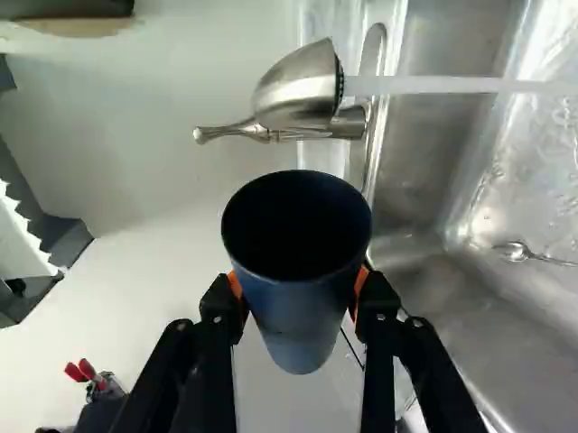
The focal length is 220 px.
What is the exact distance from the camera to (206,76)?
1.185ft

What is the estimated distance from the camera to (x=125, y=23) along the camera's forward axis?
301 millimetres

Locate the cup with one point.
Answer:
(302, 316)

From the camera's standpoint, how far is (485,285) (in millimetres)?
374

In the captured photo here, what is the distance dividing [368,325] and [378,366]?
2.6 cm

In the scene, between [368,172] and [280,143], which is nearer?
[368,172]

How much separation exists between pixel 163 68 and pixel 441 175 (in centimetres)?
51.1

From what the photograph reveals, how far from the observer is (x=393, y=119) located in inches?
13.06

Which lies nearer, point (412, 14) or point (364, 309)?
point (364, 309)

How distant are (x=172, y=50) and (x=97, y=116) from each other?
160mm

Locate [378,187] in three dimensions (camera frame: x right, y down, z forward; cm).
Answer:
(14.6, -6.9, 38.8)

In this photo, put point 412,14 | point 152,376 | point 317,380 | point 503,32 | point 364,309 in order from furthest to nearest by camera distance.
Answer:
point 317,380, point 503,32, point 412,14, point 364,309, point 152,376

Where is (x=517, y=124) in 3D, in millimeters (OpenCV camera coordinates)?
(346, -160, 330)

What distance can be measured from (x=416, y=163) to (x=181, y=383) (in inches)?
16.76

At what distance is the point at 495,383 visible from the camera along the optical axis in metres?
0.257

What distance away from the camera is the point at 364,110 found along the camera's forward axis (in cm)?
34.4

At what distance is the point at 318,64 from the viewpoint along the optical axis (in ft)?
0.414

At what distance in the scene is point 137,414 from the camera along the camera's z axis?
80mm
